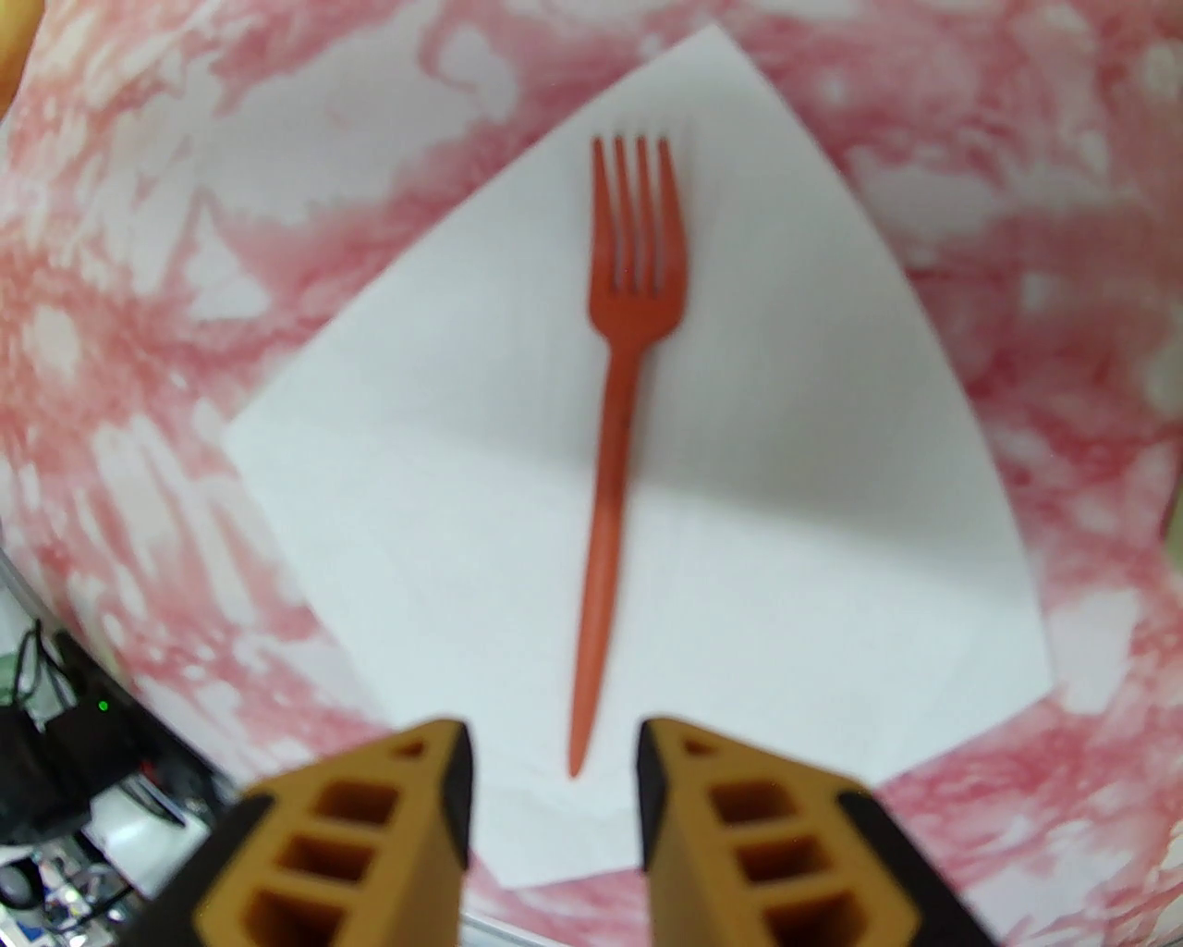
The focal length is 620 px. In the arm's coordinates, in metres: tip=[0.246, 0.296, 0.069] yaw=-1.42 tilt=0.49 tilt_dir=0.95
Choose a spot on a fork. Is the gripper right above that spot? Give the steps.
Fork: pixel (639, 244)
Spot straight below the gripper: (661, 603)
Gap right in the picture ≈ -0.005 m
Gap up in the picture ≈ 0.088 m
Picture right, in the arm's axes = (cos(yaw), sin(yaw)) = (cos(-1.42), sin(-1.42)) = (0.150, -0.989)
Picture up, in the arm's axes = (-sin(yaw), cos(yaw)) = (0.989, 0.150)
Move = gap right · picture right + gap up · picture up = -0.005 · (0.150, -0.989) + 0.088 · (0.989, 0.150) = (0.086, 0.018) m
New position = tip + move = (0.246, 0.296) + (0.086, 0.018) = (0.332, 0.314) m
Length of the move = √(0.086² + 0.018²) = 0.088 m
Lined up (within 0.02 m)? 0.088 ≥ 0.02, so no
